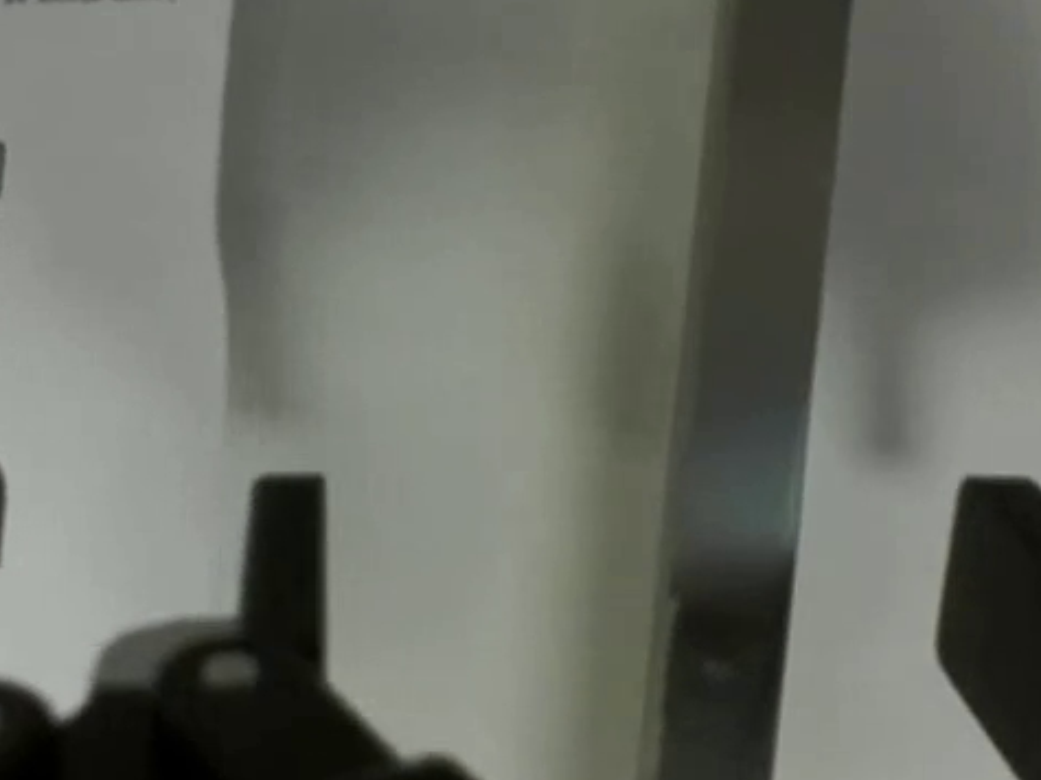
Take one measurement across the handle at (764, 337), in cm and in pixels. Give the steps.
Actual size ≈ 1.3 cm
Opposite edges: (687, 330), (815, 343)
Apparent size = √((815 − 687)² + (343 − 330)²) = 129 px
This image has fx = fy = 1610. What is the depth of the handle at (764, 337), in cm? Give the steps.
Distance = focal length × actual size ÷ apparent size = 1610 × 1.3 ÷ 129 = 16.2 cm
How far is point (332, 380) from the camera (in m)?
0.192
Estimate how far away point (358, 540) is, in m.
0.191
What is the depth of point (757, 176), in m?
0.169
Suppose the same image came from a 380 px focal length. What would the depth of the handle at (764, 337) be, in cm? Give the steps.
Distance = focal length × actual size ÷ apparent size = 380 × 1.3 ÷ 129 = 3.8 cm
